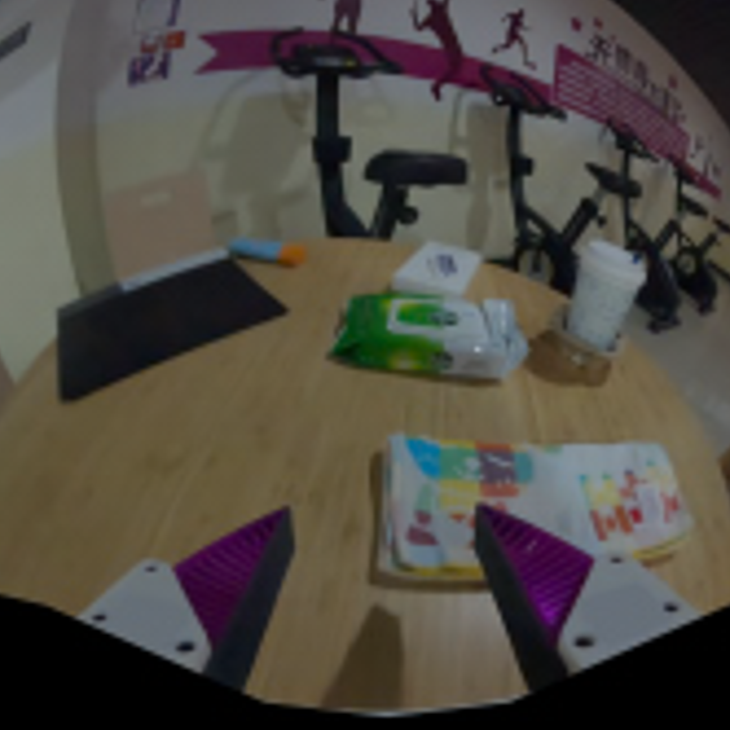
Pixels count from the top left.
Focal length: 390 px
Between the round wooden table at [204, 472] and the white cup at [604, 292], the object deeper in the scene is the white cup.
Between the dark mat at [160, 323] and the colourful printed towel at [525, 503], the object deeper in the scene is the dark mat.
Between the green wipes pack at [424, 336] and the white packet at [441, 270], the object deeper in the scene is the white packet.
Between the point at [613, 472] and the point at [94, 283], the object deeper in the scene is the point at [94, 283].
